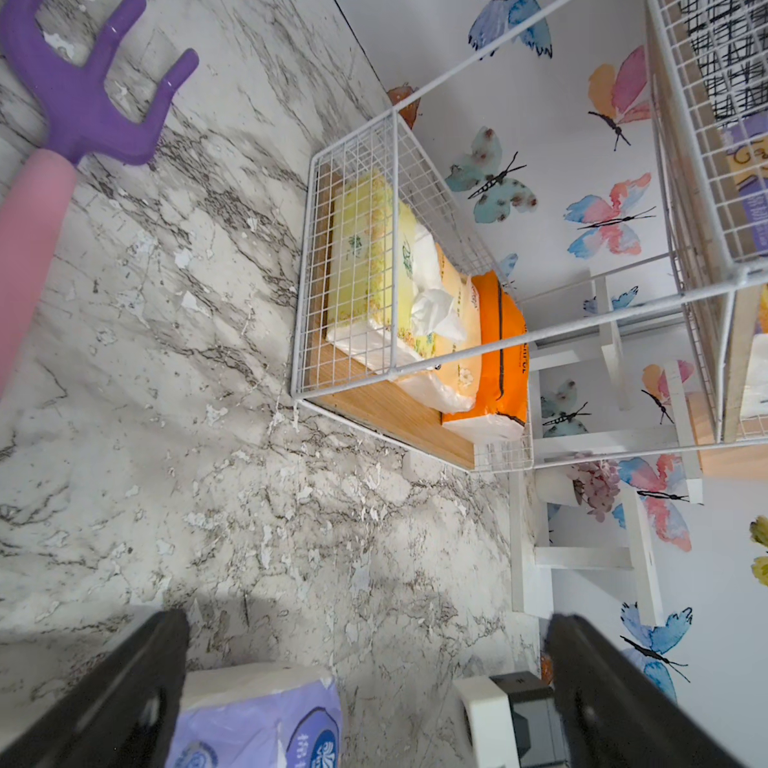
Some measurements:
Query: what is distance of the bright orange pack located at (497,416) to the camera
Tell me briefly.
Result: Maybe 43.0 centimetres.
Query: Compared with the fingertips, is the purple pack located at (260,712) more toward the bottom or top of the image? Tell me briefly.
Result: The purple pack located at (260,712) is closer to the bottom edge than the fingertips.
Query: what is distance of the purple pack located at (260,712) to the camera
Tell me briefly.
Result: Maybe 17.3 centimetres.
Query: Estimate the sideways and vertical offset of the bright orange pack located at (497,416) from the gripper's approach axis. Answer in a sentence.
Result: It's 12.9 centimetres to the right and 13.0 centimetres down in the gripper's frame.
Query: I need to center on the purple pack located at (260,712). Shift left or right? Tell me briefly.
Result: My answer: left.
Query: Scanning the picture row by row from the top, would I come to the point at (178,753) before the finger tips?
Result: No.
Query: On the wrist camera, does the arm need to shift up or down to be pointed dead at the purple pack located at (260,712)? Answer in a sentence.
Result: Go down.
